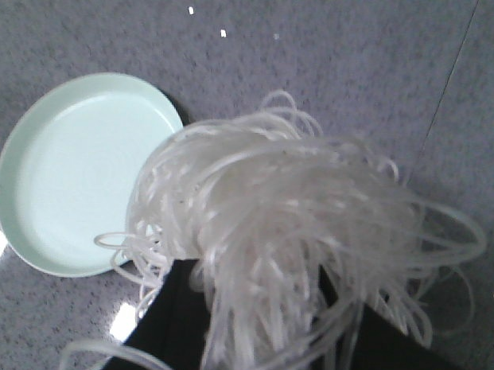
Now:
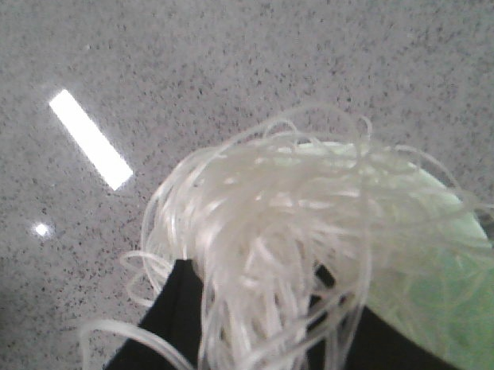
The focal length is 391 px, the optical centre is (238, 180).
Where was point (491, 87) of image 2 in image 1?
[166, 24]
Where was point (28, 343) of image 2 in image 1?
out of view
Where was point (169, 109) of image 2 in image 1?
out of view
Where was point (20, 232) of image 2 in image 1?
out of view
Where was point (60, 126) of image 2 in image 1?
out of view
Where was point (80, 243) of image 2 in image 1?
out of view
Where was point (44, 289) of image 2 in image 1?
out of view
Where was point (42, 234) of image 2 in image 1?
out of view
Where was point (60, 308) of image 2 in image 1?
out of view
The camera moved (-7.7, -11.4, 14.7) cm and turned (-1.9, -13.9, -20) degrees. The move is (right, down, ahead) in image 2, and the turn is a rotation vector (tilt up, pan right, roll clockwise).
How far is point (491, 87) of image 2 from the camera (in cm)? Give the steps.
Same point in image 1: (166, 24)
Lens distortion: small
Without the rotation = (166, 24) rotated by (1.9, 13.9, 20) degrees = (320, 10)
Disparity in x = 320 - 491 = -171 px
Pixels from centre = 320 - 238 = 82 px
Depth = (focal length * move right - pixels from centre * move ahead) / disparity = (391 * (-7.7) - 82 * 14.7) / (-171) = (-3010.7 - 1205.4) / (-171) = -4216.1 / (-171) = 24.7 cm
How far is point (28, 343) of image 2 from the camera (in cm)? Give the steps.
Same point in image 1: out of view, so can't triangulate
Depth ≈ 28.3 cm
